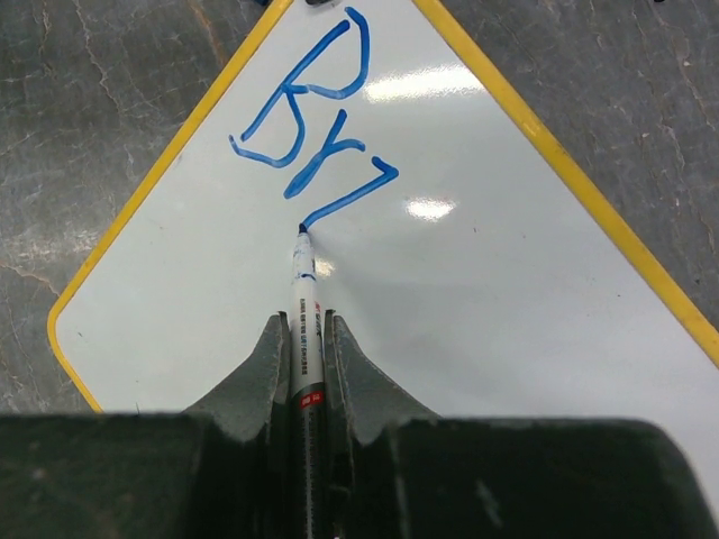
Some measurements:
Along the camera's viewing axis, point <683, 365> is 0.159 meters out.
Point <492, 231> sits 0.167 meters from the camera.
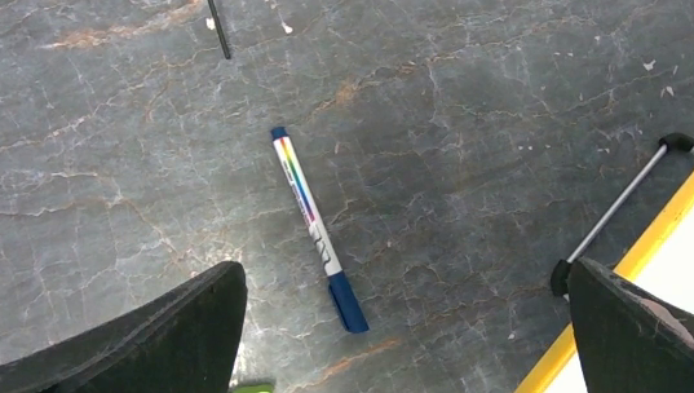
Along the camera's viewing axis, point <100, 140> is 0.361 meters out.
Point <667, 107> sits 0.397 meters from the camera.
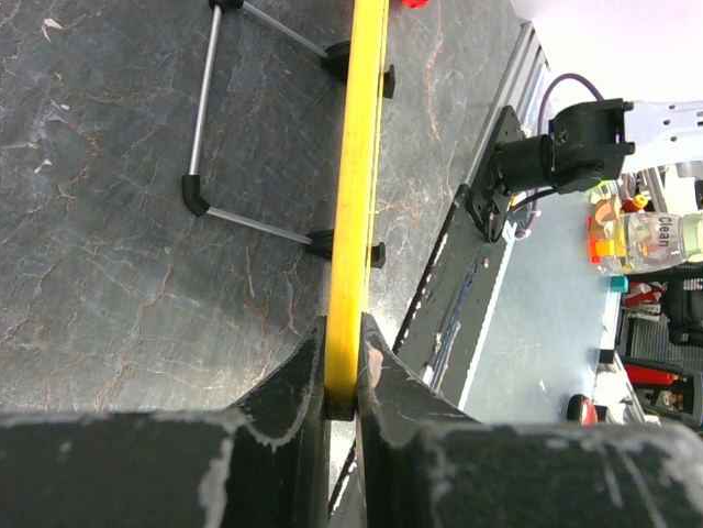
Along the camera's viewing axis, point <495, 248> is 0.584 meters out.
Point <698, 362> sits 3.875 meters from the camera.
